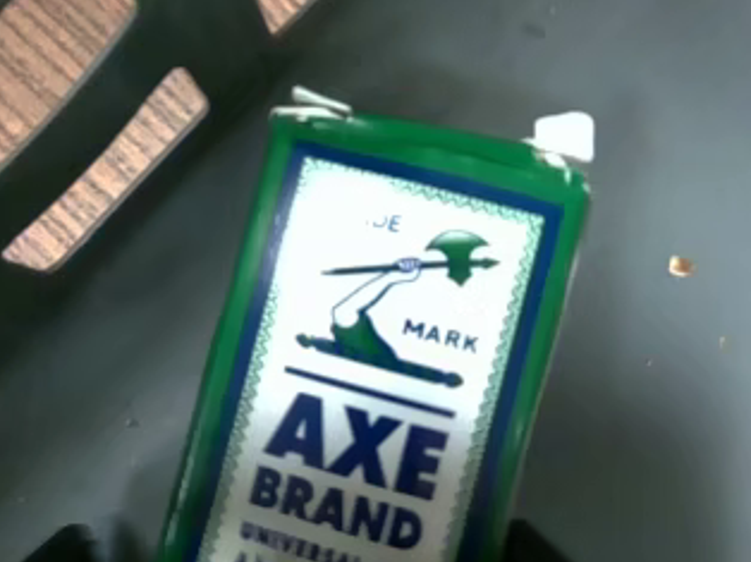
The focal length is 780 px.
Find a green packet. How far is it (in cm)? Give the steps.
Position in the image: (374, 379)
Edge pixels: (198, 395), (515, 479)
Apparent size = √((515 - 198)² + (479 - 395)²) = 328 px
True size ≈ 3.2 cm
Depth = focal length · true size / apparent size = 780 · 3.2 / 328 = 7.6 cm
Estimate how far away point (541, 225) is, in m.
0.076
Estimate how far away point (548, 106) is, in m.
0.103
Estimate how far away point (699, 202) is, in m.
0.101
